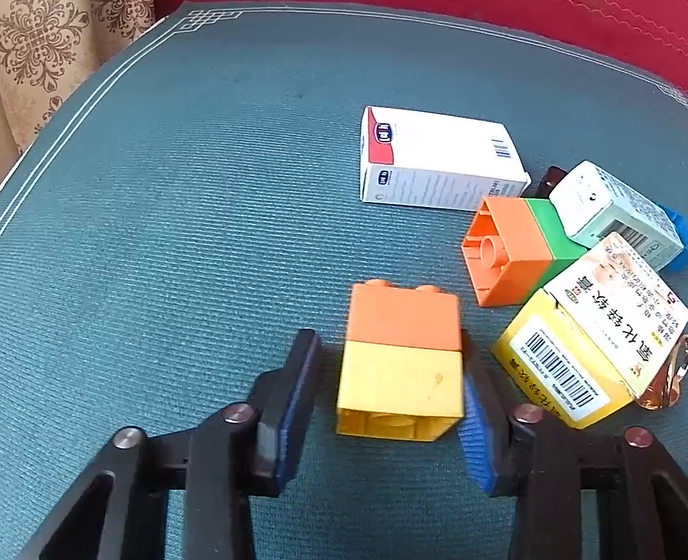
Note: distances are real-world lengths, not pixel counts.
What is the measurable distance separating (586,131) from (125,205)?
1.023ft

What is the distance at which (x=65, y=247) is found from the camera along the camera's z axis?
0.146m

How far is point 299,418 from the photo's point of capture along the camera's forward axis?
8.8 cm

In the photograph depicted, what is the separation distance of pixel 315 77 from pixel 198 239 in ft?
0.524

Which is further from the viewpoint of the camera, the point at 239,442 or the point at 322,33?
the point at 322,33

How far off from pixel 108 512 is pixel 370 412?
0.065 meters

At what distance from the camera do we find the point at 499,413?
0.078m

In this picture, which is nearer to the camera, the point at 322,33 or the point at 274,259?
the point at 274,259

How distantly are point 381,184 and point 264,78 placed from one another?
14.9 centimetres

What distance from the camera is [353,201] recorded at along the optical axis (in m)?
0.170

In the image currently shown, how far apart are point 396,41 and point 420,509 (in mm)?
355

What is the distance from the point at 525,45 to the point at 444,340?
0.419m

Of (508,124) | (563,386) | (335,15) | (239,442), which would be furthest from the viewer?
(335,15)

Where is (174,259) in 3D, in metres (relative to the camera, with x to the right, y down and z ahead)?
(-0.070, -0.007, 0.147)

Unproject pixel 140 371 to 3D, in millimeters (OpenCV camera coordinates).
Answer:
(-71, 33, 118)

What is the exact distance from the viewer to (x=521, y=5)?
40.6cm

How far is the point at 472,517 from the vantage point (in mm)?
96

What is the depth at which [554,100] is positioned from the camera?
0.853 ft

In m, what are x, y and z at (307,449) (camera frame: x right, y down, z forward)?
(-0.012, 0.052, 0.109)

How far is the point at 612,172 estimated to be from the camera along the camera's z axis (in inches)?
8.09

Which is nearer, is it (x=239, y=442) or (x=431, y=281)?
(x=239, y=442)

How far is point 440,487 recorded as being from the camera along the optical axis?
0.336ft

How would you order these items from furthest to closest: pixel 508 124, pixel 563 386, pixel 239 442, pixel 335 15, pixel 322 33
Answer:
pixel 335 15
pixel 322 33
pixel 508 124
pixel 563 386
pixel 239 442
